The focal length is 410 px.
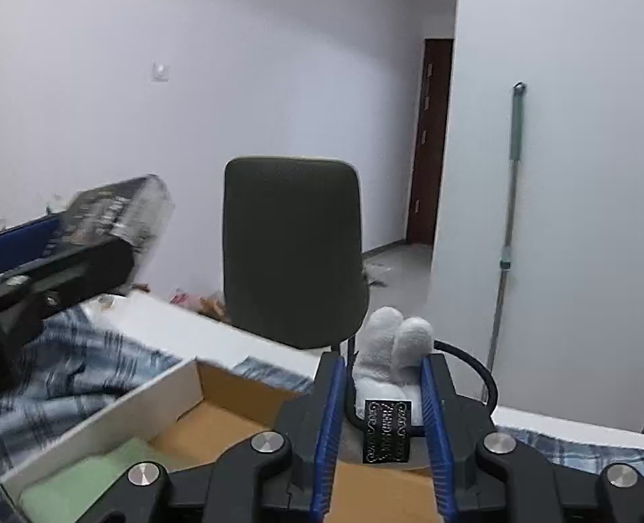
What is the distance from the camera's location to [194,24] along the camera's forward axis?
5.598 ft

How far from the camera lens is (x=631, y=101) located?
2.818ft

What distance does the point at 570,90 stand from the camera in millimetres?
965

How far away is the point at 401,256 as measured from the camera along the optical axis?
12.683 ft

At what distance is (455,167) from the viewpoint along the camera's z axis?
1224 millimetres

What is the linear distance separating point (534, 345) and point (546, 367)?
0.286 ft

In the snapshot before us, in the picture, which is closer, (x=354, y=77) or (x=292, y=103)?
(x=292, y=103)

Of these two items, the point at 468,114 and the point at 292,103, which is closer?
the point at 468,114

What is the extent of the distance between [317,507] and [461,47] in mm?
1366

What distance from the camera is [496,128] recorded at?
1.126 meters

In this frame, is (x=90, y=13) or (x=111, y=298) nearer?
(x=111, y=298)

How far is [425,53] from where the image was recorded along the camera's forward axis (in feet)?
12.231

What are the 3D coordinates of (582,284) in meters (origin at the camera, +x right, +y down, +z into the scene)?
(0.770, 0.072, 1.046)

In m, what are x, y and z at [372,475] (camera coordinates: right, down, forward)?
(0.029, 0.137, 0.236)

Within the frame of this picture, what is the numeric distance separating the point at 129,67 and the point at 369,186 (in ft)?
7.641

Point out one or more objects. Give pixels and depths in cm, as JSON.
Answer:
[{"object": "dark chair", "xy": [294, 254], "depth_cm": 105.5}, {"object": "box", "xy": [221, 414], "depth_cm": 29.0}, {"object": "pack", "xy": [121, 214], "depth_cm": 15.0}, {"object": "small white plush rabbit", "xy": [395, 347], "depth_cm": 11.8}]

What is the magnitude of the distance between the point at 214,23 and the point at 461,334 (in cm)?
185.4

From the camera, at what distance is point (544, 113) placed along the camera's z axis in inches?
40.49
